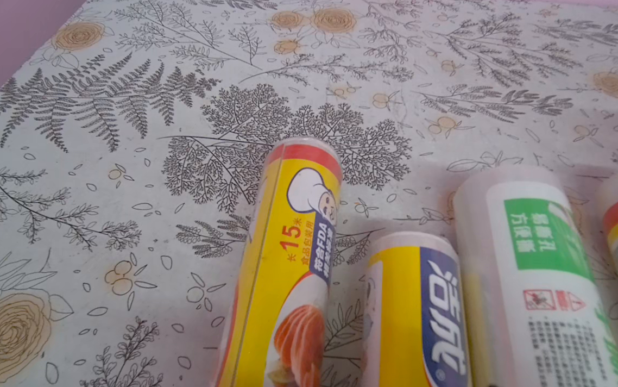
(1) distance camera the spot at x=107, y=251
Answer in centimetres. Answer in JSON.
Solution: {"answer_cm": 18.7}
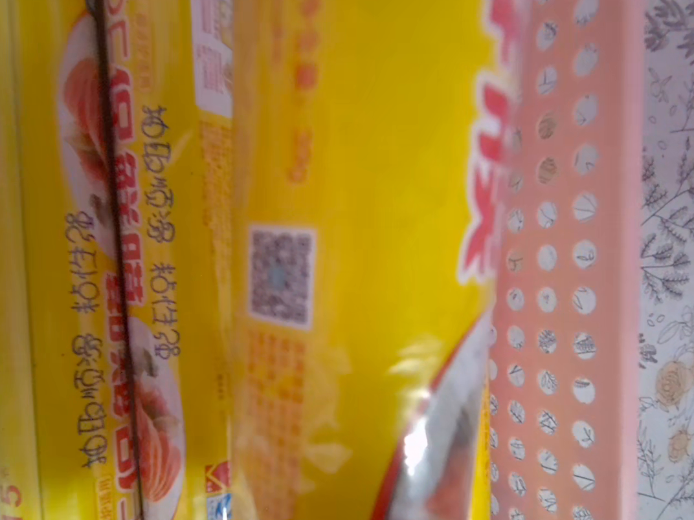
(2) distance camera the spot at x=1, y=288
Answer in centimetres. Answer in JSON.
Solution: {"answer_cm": 11.7}
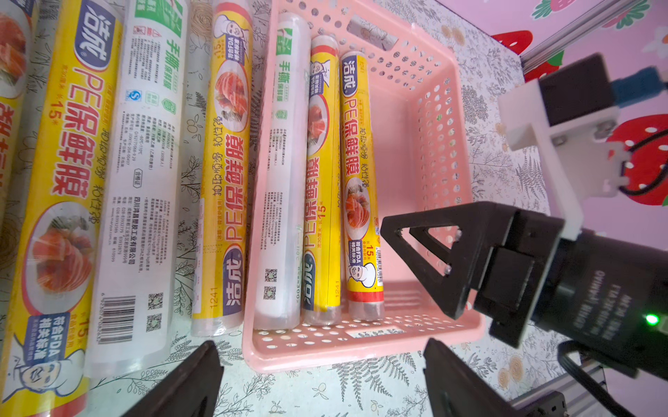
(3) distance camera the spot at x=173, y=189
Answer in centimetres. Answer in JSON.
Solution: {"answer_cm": 18.6}
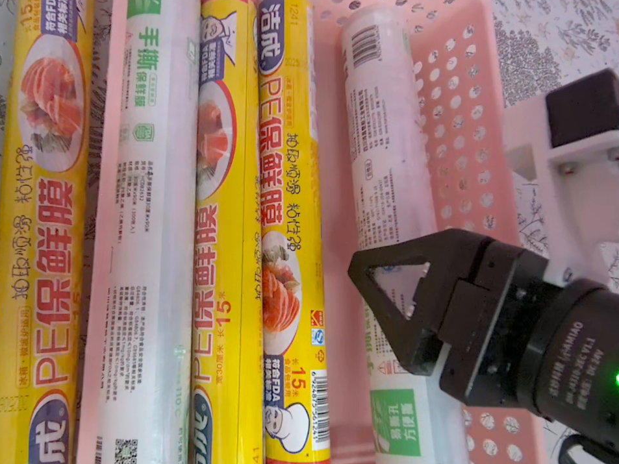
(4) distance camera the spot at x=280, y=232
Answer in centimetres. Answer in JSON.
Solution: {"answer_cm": 25.4}
